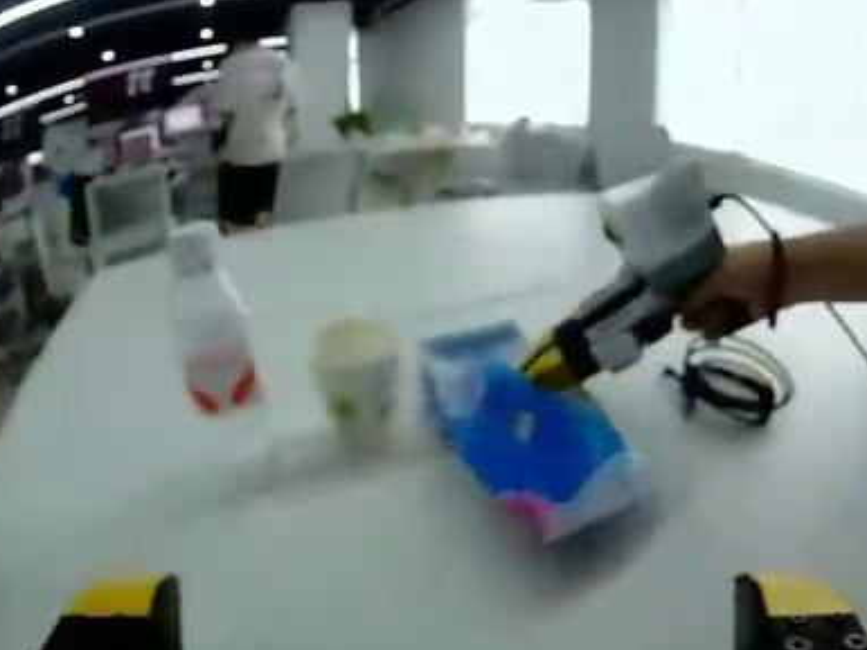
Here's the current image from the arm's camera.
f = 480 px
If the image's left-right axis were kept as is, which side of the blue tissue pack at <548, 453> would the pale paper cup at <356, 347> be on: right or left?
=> left
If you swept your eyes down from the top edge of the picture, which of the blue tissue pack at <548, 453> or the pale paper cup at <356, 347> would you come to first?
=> the pale paper cup
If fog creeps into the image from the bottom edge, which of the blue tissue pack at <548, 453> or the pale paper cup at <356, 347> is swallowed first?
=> the blue tissue pack
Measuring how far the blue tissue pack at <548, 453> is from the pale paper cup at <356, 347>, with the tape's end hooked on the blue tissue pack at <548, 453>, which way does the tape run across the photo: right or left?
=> left
